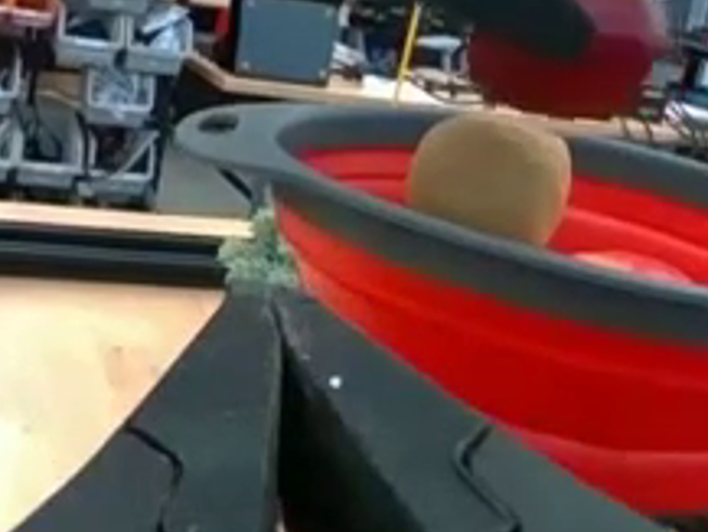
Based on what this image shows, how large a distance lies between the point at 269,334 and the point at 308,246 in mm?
210

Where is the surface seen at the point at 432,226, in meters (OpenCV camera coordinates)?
(0.017, -0.010, 0.258)

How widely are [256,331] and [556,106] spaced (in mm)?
211

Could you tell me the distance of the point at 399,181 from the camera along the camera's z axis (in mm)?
410

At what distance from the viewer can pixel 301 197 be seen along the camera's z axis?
0.955ft

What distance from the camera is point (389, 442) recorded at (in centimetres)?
7.4

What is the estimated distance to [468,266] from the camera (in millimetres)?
261

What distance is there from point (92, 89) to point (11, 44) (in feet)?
0.728

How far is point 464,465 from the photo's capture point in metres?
0.072

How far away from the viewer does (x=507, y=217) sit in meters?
0.334

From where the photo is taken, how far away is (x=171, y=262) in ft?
2.659

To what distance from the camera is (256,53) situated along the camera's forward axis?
245.1 cm

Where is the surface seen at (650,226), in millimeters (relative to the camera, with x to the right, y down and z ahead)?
(108, -16, 418)

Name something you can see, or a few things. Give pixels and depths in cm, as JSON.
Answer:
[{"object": "red bowl", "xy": [582, 298], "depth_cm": 25.5}, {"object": "brown oval fruit", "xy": [484, 174], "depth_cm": 33.3}]

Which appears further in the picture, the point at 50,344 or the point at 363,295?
the point at 50,344

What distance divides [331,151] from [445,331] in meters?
0.129
